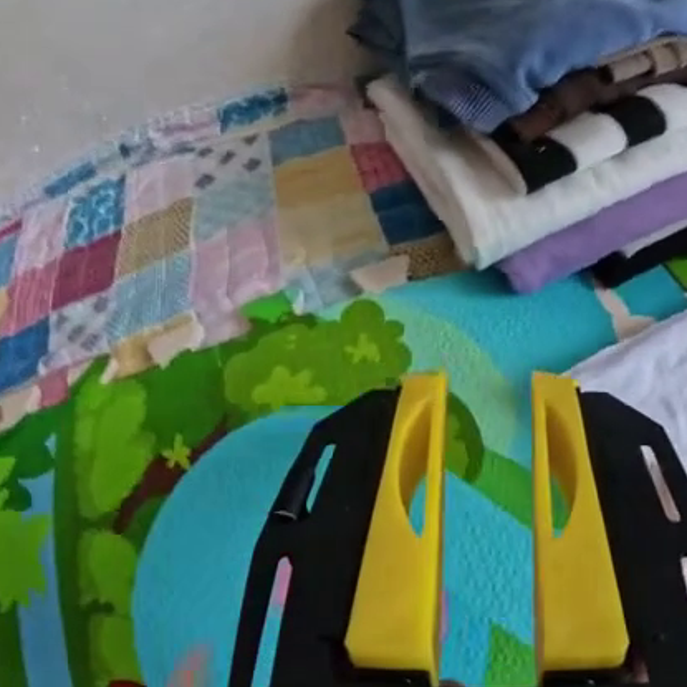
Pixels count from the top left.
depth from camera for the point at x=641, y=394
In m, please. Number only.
0.206
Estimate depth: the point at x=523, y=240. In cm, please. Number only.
24.5
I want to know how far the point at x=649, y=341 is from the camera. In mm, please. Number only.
220
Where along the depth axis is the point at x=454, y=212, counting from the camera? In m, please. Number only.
0.256
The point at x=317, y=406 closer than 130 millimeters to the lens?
Nope.
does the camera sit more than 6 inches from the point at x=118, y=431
Yep.
